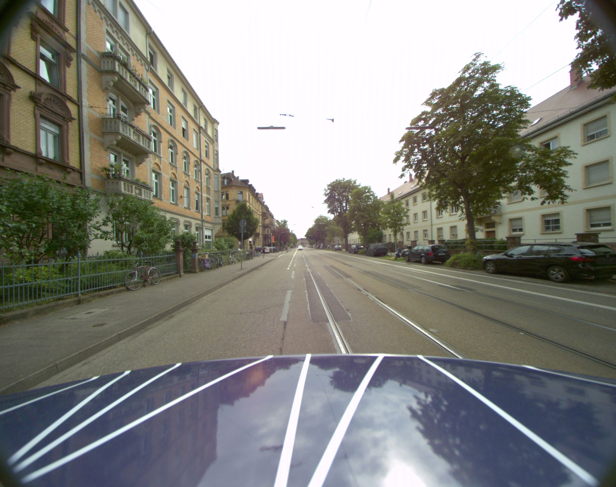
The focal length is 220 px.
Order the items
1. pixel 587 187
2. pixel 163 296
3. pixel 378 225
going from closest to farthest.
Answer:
pixel 163 296 < pixel 587 187 < pixel 378 225

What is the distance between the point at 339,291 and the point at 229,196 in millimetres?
47059

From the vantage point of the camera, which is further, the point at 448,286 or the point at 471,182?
the point at 471,182

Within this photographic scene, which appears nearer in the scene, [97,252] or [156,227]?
[156,227]

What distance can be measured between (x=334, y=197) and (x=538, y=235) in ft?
101

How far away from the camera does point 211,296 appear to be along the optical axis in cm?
807

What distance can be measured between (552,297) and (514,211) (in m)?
18.4

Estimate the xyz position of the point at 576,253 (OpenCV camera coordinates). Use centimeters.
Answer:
(924, 26, 749)

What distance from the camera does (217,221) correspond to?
3086 centimetres

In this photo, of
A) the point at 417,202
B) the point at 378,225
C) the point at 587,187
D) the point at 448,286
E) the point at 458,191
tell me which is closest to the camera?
the point at 448,286

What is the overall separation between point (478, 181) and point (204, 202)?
27.3 m

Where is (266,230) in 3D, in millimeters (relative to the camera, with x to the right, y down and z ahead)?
(-15205, -5464, 76141)

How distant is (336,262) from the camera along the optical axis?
69.8ft

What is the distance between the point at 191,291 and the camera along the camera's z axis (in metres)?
8.30

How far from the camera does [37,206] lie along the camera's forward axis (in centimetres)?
627

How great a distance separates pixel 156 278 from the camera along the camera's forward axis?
8.83 m

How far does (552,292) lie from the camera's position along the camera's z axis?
293 inches

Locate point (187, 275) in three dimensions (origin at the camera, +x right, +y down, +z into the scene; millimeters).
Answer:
(-6791, 1673, 12035)

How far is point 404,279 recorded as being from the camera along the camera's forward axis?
1028 centimetres

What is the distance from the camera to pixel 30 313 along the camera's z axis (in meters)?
5.02

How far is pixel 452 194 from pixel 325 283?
9.81 m

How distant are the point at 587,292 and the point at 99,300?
15.5m
